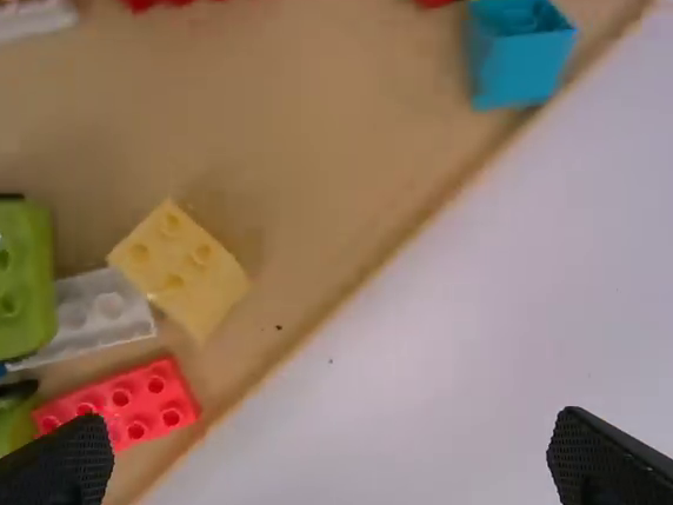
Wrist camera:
**Question:** 5 inches forward along the gripper axis — would that still leave it short of the white block at (102, 312)? (Y/N)
**Answer:** N

**Question:** Give the distance from the end effector fingertips to the loose yellow block at (178, 265).
**Answer:** 4.3 inches

**Question:** Tell me the sideways offset of the red block at (121, 404) relative to the end effector.
**Answer:** 3.6 inches left

**Question:** Estimate the left/right move needed to align the gripper with the white block at (102, 312).
**Answer:** 3.8 inches left

